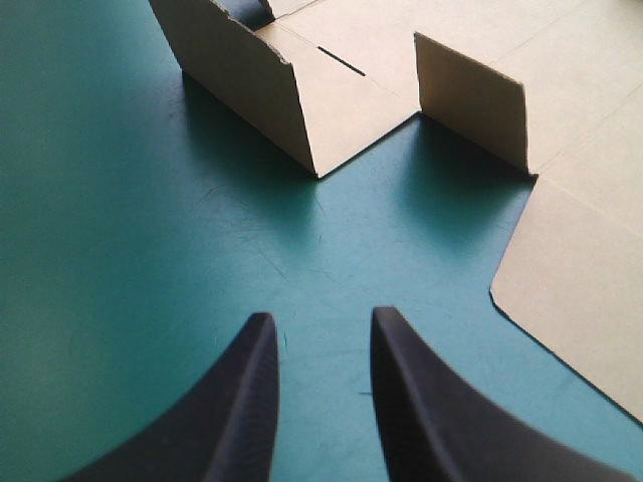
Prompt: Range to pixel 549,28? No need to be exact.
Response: I'd estimate 45 cm.

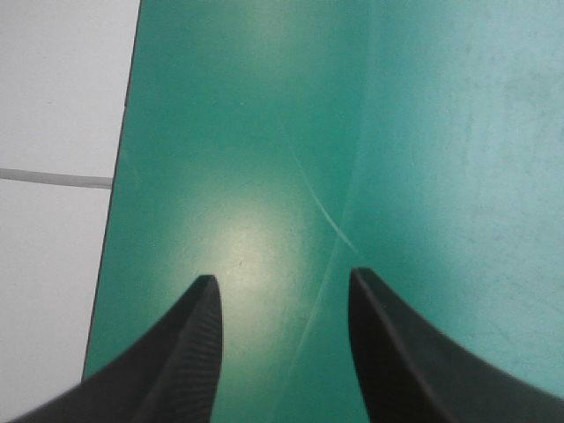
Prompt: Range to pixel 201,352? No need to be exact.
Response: I'd estimate 10 cm.

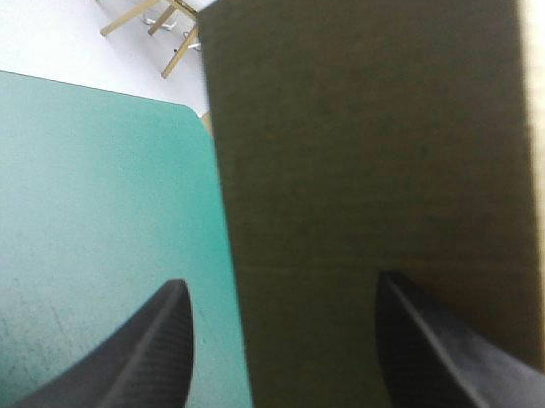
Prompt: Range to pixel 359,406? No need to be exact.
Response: I'd estimate 13 cm.

